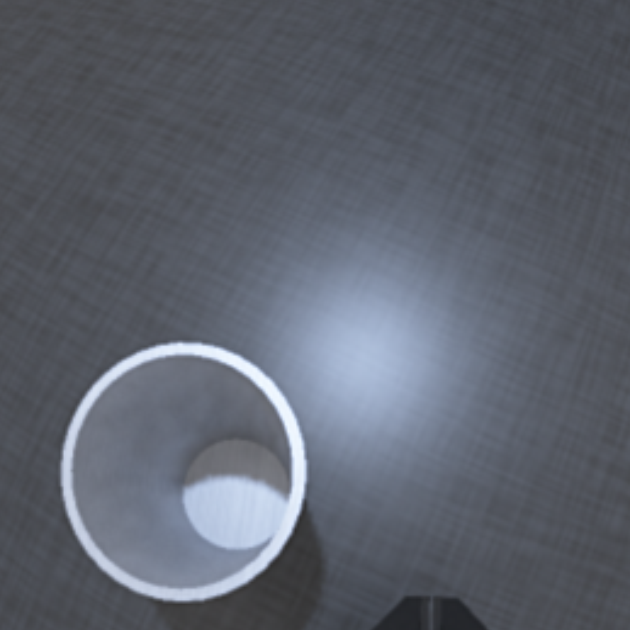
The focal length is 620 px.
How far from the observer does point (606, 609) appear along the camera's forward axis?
0.664 ft

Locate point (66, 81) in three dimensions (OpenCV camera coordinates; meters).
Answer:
(-0.144, -0.131, 0.318)

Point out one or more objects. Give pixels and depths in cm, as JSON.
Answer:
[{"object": "cup", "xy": [183, 473], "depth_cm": 23.0}]

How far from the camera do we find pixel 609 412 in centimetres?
23.1

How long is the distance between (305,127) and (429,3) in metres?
0.114

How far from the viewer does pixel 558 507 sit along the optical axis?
0.219 metres

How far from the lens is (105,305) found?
266 millimetres

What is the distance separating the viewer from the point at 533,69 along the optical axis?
29.8 centimetres

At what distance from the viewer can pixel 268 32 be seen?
31.8 cm

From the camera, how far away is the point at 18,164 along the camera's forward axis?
0.984 ft

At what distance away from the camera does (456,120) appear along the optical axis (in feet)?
0.943

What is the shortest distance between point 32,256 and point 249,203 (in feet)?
0.355

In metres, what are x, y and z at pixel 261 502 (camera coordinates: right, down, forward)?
(-0.021, 0.070, 0.226)
